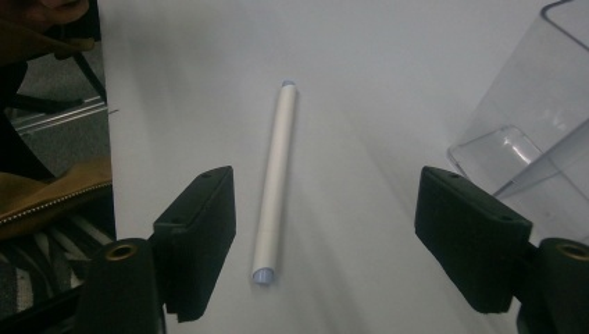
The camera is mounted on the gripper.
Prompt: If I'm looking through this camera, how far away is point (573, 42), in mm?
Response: Depth: 111 millimeters.

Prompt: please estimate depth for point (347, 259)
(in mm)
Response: 175 millimeters or so.

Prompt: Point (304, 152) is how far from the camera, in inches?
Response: Approximately 8.4 inches.

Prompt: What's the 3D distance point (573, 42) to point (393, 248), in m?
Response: roughly 0.123 meters

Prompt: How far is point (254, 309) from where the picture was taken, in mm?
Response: I'd estimate 163 millimeters.

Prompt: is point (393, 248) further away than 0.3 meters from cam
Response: no

